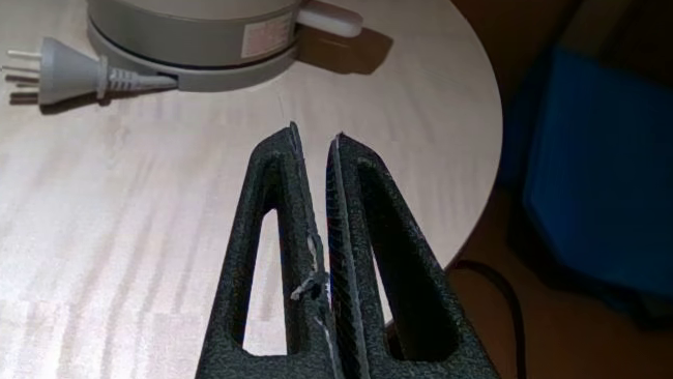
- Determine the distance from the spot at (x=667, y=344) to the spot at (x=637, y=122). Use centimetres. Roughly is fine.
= 23
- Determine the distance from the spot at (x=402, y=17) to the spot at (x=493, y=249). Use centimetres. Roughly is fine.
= 33
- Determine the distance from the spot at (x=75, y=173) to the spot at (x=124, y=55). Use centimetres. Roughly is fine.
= 9
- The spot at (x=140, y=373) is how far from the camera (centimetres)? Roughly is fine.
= 26
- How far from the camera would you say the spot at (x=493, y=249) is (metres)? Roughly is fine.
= 0.73
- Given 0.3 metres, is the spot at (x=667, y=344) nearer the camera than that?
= No.
